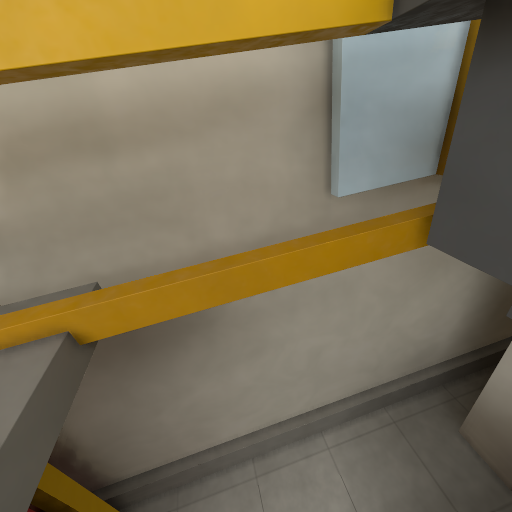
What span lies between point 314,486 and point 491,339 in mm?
1991

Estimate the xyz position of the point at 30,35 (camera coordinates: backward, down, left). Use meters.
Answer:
(-0.314, -0.292, 0.298)

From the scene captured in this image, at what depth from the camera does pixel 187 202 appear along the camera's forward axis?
0.931 meters

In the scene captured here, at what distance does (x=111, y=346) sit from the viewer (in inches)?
45.71

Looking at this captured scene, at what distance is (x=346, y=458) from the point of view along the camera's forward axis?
1.822 metres

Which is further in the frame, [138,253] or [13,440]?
[138,253]

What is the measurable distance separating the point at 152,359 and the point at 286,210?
3.419 ft

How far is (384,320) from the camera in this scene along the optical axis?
1.616 m

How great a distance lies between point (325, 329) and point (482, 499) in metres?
1.523

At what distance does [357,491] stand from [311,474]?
12.47 inches

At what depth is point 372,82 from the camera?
81.9 centimetres

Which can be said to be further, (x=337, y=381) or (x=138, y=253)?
(x=337, y=381)

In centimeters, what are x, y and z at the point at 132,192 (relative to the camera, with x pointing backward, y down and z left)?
(-86.7, -23.2, 45.1)

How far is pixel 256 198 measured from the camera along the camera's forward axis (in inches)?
39.08

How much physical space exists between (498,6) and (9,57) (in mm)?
720

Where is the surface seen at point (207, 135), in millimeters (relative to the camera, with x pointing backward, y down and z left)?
(-841, -427, 172)

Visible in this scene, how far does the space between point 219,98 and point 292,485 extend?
7.986 ft

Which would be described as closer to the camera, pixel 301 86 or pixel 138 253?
pixel 301 86

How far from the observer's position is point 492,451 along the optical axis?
5.295 ft

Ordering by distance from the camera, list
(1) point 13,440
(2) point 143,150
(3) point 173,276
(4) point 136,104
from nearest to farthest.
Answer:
(1) point 13,440 < (3) point 173,276 < (4) point 136,104 < (2) point 143,150

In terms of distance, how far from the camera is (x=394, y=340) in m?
1.763

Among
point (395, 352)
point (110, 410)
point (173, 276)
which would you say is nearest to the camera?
point (173, 276)

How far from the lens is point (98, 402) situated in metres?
1.315
